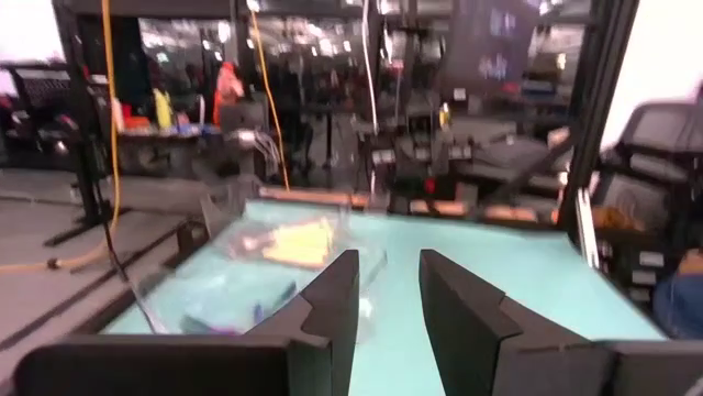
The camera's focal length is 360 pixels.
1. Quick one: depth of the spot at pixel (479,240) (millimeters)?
about 741 mm
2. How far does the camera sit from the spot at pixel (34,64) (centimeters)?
about 201.3 cm
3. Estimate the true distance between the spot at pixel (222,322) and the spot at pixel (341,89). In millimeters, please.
about 3356 mm
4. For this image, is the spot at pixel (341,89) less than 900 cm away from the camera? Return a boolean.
true
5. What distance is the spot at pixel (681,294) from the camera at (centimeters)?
about 56.3 cm
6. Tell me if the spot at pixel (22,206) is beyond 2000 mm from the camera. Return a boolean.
true
